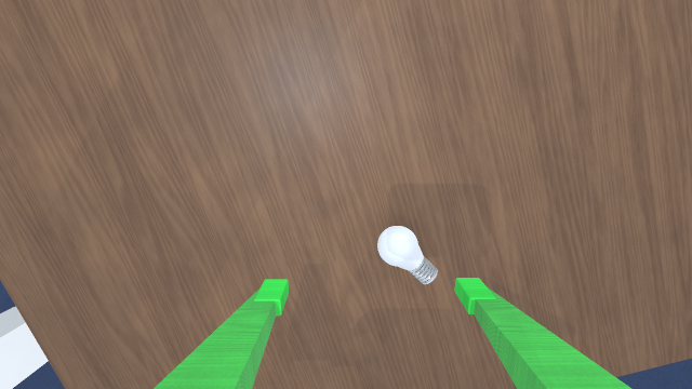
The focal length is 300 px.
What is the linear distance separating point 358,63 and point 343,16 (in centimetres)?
2.7

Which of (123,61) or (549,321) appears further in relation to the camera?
(549,321)

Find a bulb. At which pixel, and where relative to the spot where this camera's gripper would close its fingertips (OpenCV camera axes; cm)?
(406, 253), offset (2.4, -0.7, 4.0)

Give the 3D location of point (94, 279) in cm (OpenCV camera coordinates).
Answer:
(-17.5, 5.9, 21.2)

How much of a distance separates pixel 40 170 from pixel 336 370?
0.241m

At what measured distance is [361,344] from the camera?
0.221 meters

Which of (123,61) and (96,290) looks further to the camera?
(96,290)

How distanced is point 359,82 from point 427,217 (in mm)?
96

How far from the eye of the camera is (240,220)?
0.202 meters

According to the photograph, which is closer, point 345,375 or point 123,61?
point 123,61

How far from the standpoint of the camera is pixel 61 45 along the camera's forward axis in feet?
0.593

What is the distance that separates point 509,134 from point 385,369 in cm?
18.5

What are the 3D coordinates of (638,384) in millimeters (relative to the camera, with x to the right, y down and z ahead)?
(1055, 684, 1096)

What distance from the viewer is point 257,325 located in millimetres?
106

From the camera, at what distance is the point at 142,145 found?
19.2 cm

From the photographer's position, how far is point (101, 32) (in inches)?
7.06

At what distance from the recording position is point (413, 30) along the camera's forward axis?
178mm

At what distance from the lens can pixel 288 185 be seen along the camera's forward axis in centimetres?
19.7
